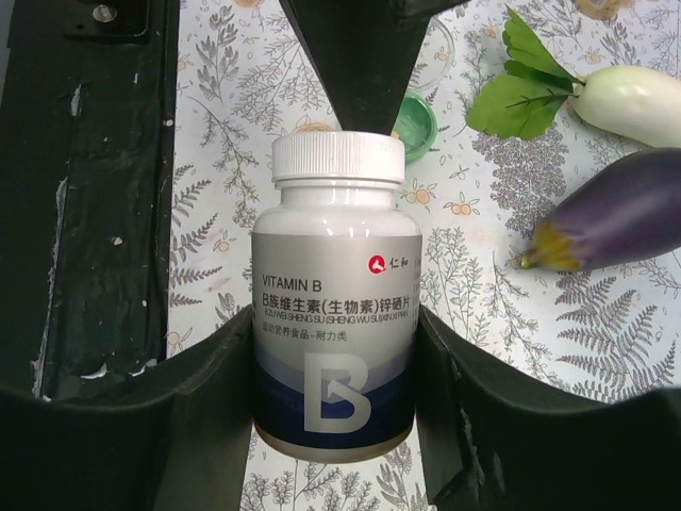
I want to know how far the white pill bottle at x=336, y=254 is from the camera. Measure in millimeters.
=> 103 millimeters
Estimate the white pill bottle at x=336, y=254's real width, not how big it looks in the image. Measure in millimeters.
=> 46 millimeters
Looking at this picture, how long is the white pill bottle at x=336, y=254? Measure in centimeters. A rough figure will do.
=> 8 centimeters
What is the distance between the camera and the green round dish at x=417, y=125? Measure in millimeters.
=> 356 millimeters
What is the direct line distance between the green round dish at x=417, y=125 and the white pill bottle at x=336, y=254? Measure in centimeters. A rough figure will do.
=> 29 centimeters
